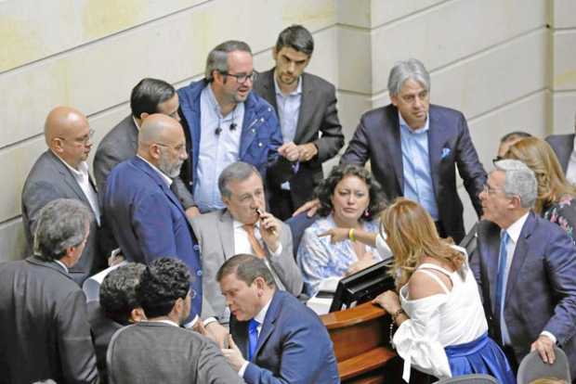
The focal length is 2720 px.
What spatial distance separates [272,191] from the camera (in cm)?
1537

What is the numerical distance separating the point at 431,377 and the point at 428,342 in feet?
1.32

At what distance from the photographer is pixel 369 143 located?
15.5 m

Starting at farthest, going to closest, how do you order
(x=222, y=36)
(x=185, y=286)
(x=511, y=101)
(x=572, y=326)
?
(x=511, y=101), (x=222, y=36), (x=572, y=326), (x=185, y=286)

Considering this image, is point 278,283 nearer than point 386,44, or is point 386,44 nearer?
point 278,283

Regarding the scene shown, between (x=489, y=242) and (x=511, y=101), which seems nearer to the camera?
(x=489, y=242)

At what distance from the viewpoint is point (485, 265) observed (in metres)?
13.2

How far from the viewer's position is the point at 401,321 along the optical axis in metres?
12.4

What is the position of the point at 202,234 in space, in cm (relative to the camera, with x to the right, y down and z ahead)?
(-41, 20, 1302)

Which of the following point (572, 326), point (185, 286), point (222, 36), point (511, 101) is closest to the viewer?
point (185, 286)

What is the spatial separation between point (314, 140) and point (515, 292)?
9.58 feet

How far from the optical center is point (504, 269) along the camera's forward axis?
43.0 ft

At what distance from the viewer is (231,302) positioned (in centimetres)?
1133

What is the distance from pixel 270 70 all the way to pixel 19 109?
2.06 meters

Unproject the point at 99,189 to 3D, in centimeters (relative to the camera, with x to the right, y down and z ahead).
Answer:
(-94, -1, 1354)

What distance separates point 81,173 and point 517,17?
6292 mm

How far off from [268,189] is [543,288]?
267cm

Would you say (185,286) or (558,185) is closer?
(185,286)

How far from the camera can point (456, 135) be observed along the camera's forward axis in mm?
15367

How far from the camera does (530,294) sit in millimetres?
13000

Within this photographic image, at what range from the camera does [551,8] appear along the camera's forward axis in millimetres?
19203

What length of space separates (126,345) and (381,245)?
320 centimetres

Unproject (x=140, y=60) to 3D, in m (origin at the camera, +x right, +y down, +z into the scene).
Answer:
(-0.82, -0.73, 15.15)
